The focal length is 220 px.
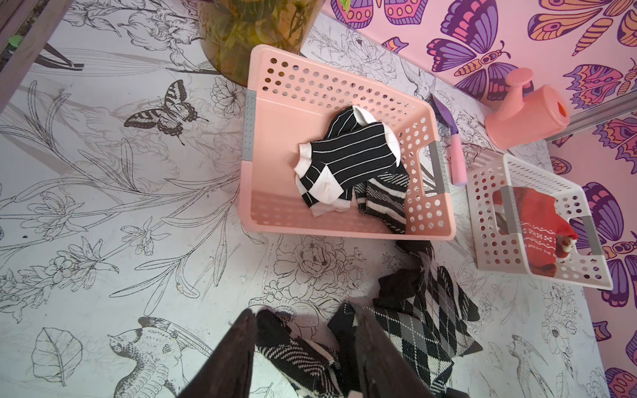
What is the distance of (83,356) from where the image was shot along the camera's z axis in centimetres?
19.5

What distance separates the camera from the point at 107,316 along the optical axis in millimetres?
208

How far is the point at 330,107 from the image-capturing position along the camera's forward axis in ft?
1.19

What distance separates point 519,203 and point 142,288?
0.59 metres

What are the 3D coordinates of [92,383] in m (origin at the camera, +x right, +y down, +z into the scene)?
(-0.204, 0.156, 0.194)

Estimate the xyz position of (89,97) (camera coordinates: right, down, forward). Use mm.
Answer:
(-262, -109, 241)

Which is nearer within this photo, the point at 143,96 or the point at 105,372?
the point at 105,372

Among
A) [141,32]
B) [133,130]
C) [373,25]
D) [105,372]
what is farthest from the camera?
[373,25]

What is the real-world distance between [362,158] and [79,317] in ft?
1.22

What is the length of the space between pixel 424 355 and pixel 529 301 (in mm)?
362

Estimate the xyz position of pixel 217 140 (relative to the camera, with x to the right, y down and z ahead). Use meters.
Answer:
(-0.136, -0.073, 0.293)

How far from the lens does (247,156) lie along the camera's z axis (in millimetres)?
220

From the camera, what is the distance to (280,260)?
292mm

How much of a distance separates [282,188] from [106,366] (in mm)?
245

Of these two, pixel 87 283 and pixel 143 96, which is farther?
pixel 143 96

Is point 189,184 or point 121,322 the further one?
point 189,184

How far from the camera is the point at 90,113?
0.782ft

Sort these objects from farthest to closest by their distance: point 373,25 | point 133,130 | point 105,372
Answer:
1. point 373,25
2. point 133,130
3. point 105,372

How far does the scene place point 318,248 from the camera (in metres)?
0.32

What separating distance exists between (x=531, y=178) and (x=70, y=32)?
0.82m

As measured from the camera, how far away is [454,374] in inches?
14.51

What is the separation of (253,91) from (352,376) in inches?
12.38

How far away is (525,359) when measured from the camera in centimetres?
44.7
